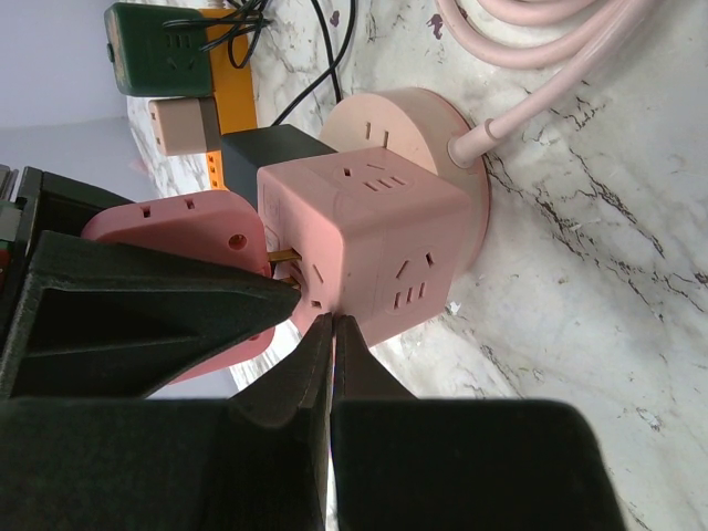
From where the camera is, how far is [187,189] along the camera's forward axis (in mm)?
593

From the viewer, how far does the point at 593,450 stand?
1.26 inches

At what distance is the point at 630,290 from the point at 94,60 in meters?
0.843

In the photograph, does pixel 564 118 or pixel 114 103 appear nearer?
pixel 564 118

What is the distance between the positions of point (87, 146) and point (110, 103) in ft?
0.292

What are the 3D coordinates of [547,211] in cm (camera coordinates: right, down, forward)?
(7.4, -2.3, 16.8)

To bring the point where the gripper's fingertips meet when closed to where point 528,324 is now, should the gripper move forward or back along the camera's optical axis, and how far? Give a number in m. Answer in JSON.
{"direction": "forward", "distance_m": 0.041}

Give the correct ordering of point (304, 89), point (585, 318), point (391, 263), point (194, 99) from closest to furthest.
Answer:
point (391, 263), point (585, 318), point (304, 89), point (194, 99)

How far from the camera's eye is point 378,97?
0.186 m

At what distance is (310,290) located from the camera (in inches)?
6.11

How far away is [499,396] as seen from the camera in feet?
0.710

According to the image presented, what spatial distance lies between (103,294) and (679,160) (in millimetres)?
170

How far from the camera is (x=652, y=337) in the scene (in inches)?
5.86

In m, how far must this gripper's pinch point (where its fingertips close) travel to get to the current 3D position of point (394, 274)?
0.026

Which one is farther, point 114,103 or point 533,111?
point 114,103

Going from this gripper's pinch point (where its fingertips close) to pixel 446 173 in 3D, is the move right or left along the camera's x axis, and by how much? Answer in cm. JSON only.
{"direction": "right", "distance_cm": 4.1}

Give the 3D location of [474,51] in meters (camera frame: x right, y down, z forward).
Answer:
(0.046, -0.087, 0.170)

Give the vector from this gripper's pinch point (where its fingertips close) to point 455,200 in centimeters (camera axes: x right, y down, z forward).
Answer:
(4.1, -4.4, 0.4)

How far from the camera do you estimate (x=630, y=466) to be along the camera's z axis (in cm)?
16.9

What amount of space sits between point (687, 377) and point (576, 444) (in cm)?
14.8

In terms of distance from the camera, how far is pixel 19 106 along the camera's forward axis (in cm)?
71.3

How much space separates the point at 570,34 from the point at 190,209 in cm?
13.3

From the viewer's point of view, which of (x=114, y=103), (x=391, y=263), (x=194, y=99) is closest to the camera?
(x=391, y=263)

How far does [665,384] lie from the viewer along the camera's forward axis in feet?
0.490

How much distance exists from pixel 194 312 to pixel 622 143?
0.147 metres

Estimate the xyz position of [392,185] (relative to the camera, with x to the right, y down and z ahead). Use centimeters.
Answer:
(1.3, -3.1, 15.9)
